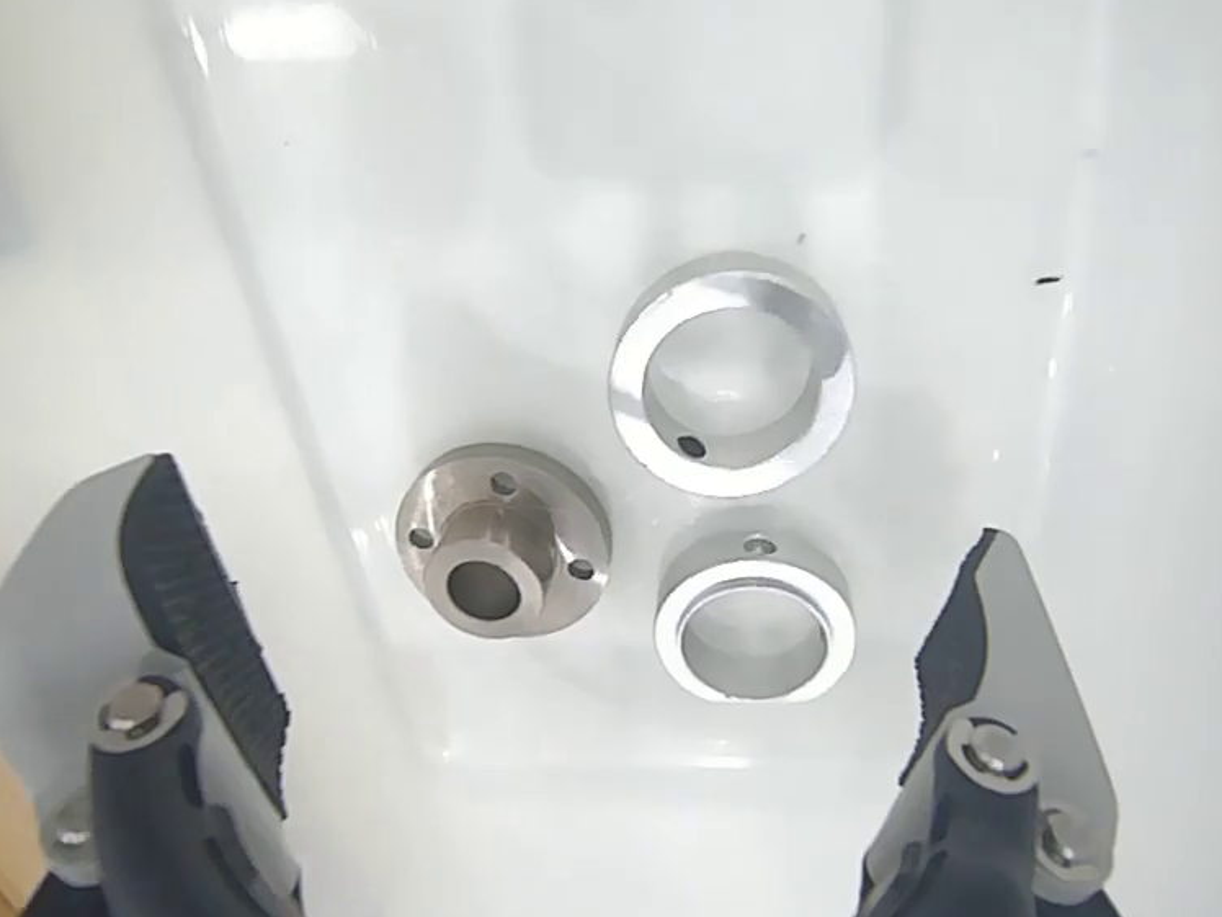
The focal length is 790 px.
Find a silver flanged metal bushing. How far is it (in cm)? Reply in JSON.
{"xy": [502, 540], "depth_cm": 18.2}
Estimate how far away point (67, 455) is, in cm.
22.1
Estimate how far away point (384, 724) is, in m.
0.255
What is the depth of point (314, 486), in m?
0.210
